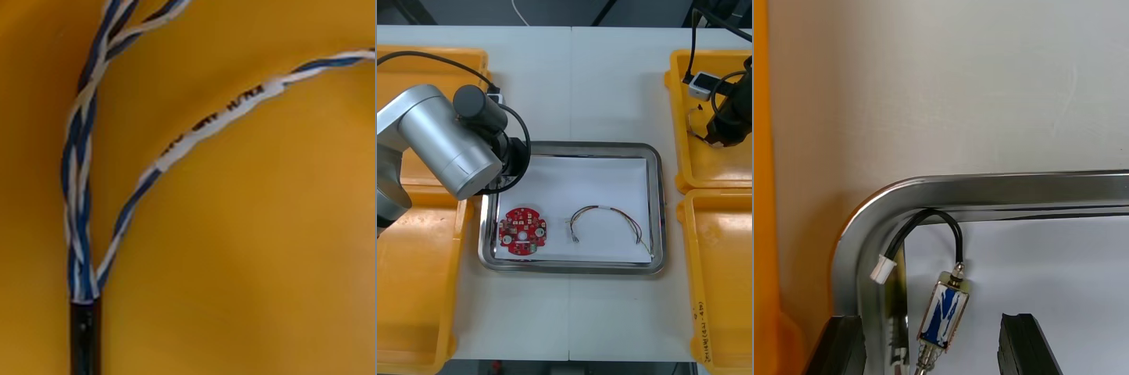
<question>Distance of point (84, 213) from the lens (inches)? Answer in JSON.</question>
<answer>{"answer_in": 4.7}</answer>
<question>3 in — is point (232, 242) closer than that to the camera? Answer in JSON.</question>
<answer>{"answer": false}</answer>
<question>Give me the range from the camera to point (80, 54). [inches] Answer in JSON.</question>
<answer>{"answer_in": 4.5}</answer>
<question>How far is point (84, 213) to point (232, 242) (inches)? Answer in JSON.</question>
<answer>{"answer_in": 1.0}</answer>
<question>depth of point (303, 364)
[inches] Answer in JSON.</question>
<answer>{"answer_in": 5.2}</answer>
<question>Point (254, 145) from point (303, 364), distance (inches)? Answer in JSON.</question>
<answer>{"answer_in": 1.6}</answer>
<question>is point (254, 145) further away than 3 in from cam
Answer in JSON.</question>
<answer>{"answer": true}</answer>
